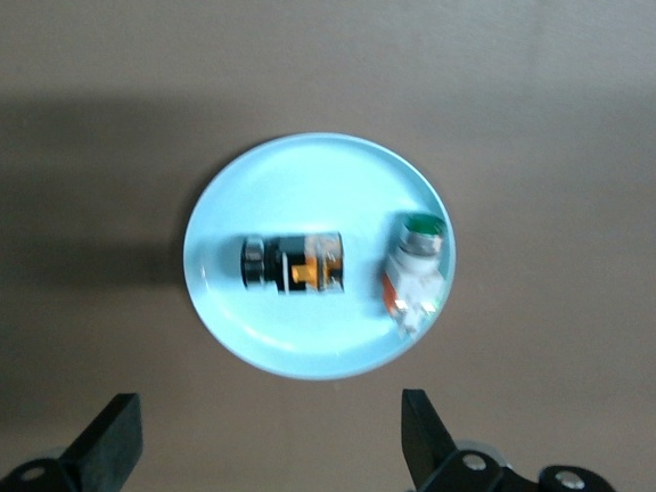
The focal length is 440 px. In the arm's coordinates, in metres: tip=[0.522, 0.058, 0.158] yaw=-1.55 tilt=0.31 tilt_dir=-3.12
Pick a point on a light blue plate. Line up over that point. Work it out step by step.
Light blue plate: at (319, 182)
Going straight down, the gripper lands at: (285, 249)
Offset right in the image ≈ 0.024 m
Offset up in the image ≈ 0.037 m
Image right, in the arm's axes = (cos(yaw), sin(yaw)) = (cos(-1.55), sin(-1.55)) = (0.021, -1.000)
Image up, in the arm's axes = (-sin(yaw), cos(yaw)) = (1.000, 0.021)
Move = offset right · image right + offset up · image up = 0.024 · (0.021, -1.000) + 0.037 · (1.000, 0.021) = (0.038, -0.023) m
New position = tip + move = (0.522, 0.058) + (0.038, -0.023) = (0.560, 0.035) m
Length of the move = √(0.038² + (-0.023)²) = 0.044 m
Already lined up (within 0.02 m)? 0.044 ≥ 0.02, so no
